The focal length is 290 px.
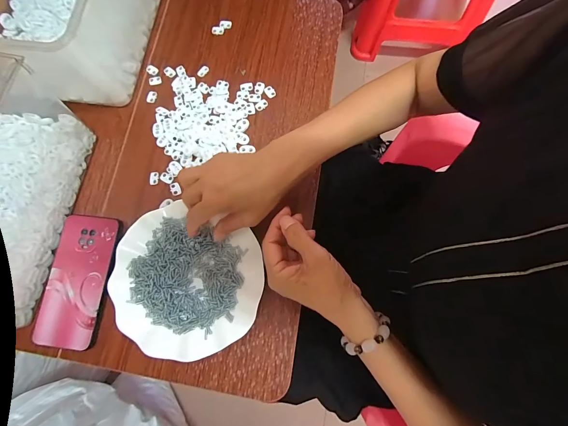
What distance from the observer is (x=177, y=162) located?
0.408 metres

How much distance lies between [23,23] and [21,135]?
207mm

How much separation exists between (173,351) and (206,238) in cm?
13.7

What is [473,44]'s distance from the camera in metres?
0.282

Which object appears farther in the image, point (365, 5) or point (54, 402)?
point (365, 5)

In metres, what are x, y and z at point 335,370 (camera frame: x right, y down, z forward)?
(0.096, 0.294, 0.541)

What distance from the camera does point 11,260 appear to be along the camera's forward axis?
35.8 centimetres

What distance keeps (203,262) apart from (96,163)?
22.4cm

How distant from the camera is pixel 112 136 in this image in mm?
428

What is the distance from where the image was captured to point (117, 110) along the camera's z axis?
43.4 centimetres

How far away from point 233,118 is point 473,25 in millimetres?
867

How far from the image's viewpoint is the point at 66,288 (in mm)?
371

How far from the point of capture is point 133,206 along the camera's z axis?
1.342 feet

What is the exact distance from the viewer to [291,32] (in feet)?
1.494

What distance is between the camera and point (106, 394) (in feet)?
2.025

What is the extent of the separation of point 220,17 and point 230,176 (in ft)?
1.087

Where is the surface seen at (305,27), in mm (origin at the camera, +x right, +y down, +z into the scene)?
(33, -293, 458)

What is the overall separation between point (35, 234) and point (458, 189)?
60.4cm

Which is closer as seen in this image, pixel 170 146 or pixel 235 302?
pixel 235 302

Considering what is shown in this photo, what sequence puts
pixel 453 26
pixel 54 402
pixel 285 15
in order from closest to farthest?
pixel 285 15, pixel 54 402, pixel 453 26

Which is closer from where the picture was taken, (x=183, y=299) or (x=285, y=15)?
(x=183, y=299)

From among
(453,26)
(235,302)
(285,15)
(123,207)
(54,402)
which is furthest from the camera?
(453,26)

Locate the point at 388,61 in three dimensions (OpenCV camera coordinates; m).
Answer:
(0.369, -0.538, 1.026)
